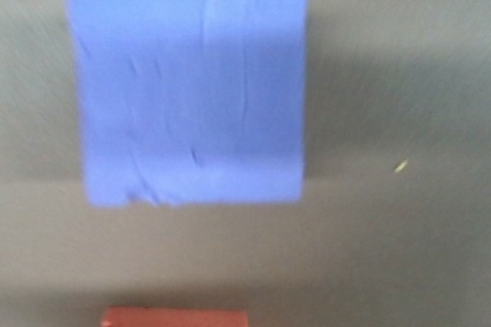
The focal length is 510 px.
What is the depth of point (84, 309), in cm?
22.1
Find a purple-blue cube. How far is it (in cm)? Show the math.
Position in the image: (191, 58)
Opposite edges: (79, 91), (303, 84)
Size in the image = sqrt((303 - 79)^2 + (91 - 84)^2) = 224 px
Physical size: about 5.9 cm
Distance from the camera = focal length * physical size / size in the image = 510 * 5.9 / 224 = 13.4 cm
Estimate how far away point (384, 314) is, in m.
0.220
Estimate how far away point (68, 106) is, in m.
0.195
